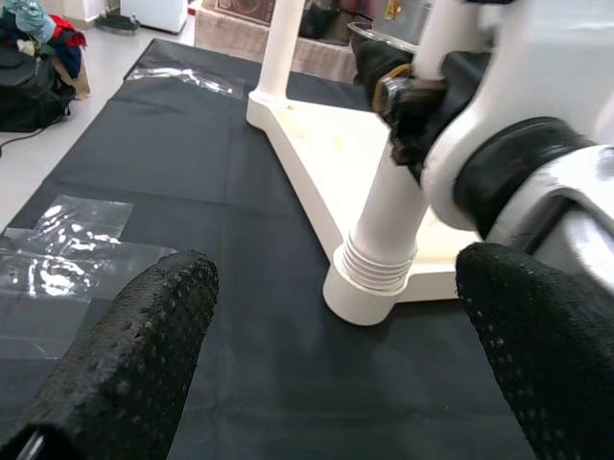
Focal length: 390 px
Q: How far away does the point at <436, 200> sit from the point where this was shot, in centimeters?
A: 15.7 centimeters
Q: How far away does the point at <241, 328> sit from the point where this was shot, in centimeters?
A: 22.2 centimeters
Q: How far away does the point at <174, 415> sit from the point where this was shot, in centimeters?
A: 7.1 centimeters
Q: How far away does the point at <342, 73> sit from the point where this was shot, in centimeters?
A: 127.0 centimeters
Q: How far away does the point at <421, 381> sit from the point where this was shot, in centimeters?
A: 22.4 centimeters
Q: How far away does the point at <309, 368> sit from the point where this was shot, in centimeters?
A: 21.1 centimeters
